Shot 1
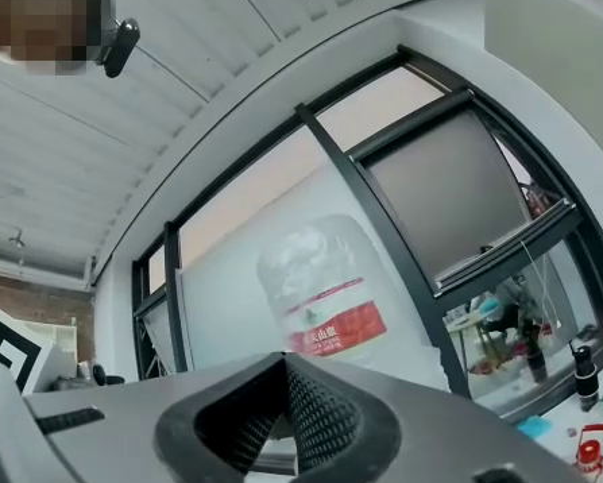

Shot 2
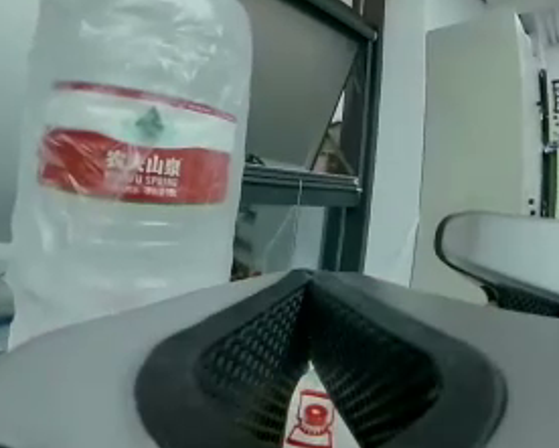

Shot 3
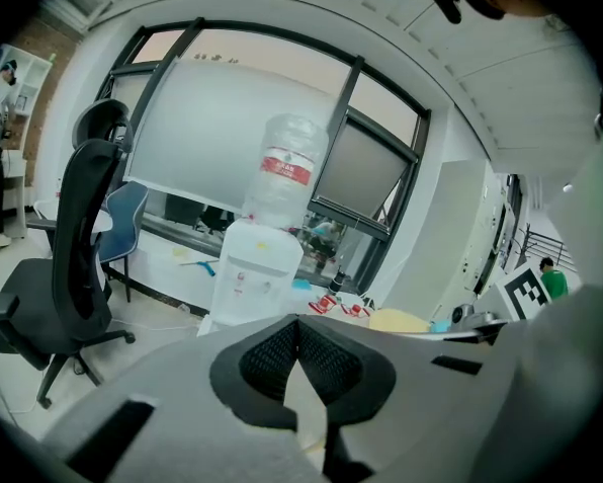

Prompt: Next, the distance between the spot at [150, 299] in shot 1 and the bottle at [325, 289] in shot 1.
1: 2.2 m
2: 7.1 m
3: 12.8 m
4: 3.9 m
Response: 1

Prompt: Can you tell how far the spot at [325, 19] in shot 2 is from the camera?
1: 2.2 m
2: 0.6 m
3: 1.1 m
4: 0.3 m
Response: 3

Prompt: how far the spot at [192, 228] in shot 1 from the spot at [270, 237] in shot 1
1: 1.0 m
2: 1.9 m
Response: 1

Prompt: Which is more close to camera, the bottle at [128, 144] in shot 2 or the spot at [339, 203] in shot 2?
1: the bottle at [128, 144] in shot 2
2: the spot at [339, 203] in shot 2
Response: 1

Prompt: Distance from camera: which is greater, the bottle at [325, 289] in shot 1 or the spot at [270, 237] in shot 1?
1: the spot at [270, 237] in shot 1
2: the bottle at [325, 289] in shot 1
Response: 1

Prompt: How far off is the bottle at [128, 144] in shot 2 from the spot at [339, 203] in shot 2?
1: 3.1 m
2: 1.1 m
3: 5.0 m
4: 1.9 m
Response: 2

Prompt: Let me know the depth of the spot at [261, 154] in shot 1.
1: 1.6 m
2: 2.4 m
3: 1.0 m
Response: 1

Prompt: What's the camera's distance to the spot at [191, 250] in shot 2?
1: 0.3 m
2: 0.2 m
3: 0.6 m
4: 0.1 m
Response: 1

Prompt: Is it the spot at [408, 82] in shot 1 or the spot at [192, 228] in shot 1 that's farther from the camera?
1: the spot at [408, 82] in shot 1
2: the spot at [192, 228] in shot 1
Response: 2

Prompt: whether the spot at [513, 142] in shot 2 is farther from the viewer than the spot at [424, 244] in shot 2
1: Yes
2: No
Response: 2

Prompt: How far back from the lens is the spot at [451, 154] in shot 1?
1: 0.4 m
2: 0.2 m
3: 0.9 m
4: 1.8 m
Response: 3

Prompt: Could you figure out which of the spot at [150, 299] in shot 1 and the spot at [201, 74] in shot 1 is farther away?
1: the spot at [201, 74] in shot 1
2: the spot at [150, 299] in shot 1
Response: 2

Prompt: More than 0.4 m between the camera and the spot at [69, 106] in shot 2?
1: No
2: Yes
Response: 1

